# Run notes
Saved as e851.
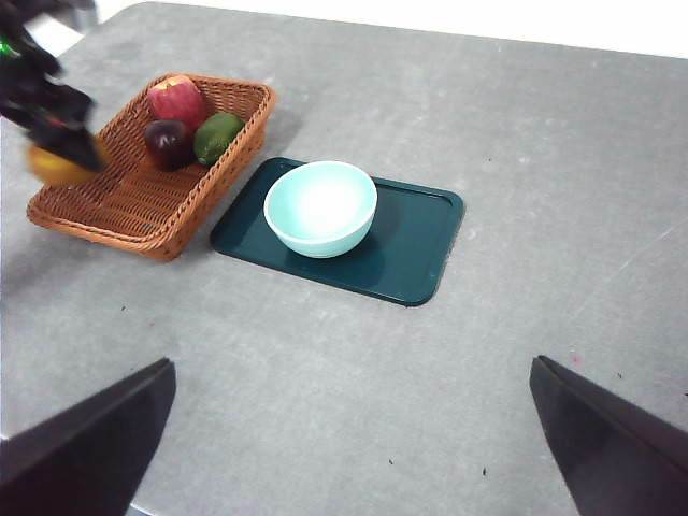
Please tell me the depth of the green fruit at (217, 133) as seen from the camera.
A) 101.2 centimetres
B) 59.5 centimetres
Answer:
B) 59.5 centimetres
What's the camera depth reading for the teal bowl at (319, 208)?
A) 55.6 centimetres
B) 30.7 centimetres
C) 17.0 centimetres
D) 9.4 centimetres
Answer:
A) 55.6 centimetres
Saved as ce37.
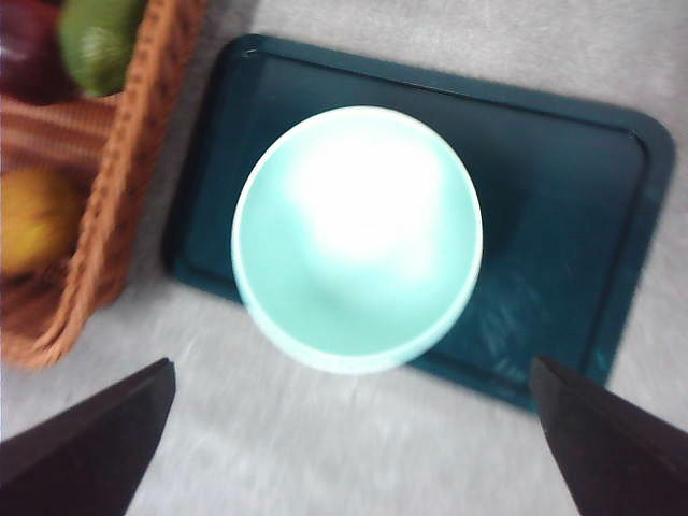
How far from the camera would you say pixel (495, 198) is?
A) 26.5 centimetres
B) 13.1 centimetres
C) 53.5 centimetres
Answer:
A) 26.5 centimetres
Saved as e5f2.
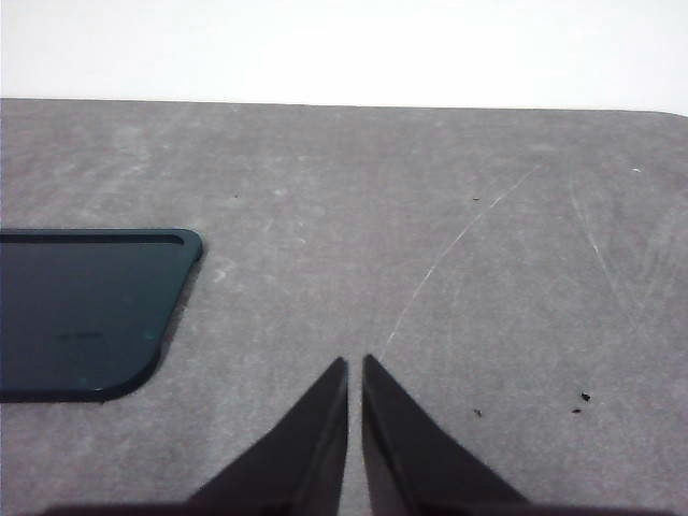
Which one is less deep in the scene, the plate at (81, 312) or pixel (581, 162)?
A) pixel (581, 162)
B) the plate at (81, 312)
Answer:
B) the plate at (81, 312)
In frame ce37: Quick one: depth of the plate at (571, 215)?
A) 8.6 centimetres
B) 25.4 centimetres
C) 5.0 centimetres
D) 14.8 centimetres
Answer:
B) 25.4 centimetres
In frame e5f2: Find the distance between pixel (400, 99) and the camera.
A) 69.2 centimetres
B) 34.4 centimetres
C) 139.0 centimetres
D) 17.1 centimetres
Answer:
A) 69.2 centimetres
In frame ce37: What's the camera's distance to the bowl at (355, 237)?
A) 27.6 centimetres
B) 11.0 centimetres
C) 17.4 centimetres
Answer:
A) 27.6 centimetres
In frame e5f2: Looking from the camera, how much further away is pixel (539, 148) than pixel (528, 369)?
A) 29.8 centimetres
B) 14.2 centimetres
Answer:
A) 29.8 centimetres
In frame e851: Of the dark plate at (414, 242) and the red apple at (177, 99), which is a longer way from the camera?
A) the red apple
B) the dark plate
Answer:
A) the red apple
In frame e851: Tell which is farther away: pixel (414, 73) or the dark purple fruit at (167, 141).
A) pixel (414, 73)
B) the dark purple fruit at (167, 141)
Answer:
A) pixel (414, 73)
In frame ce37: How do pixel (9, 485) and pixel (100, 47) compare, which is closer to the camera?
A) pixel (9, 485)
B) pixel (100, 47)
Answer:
A) pixel (9, 485)
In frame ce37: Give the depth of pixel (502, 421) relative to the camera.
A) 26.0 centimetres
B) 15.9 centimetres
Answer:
A) 26.0 centimetres
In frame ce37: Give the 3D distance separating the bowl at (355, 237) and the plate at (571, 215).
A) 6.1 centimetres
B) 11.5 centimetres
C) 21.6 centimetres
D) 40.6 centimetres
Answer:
B) 11.5 centimetres
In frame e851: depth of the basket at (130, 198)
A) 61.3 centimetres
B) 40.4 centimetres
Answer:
A) 61.3 centimetres
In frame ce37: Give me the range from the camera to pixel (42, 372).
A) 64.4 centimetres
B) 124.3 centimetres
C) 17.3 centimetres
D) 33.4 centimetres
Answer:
D) 33.4 centimetres
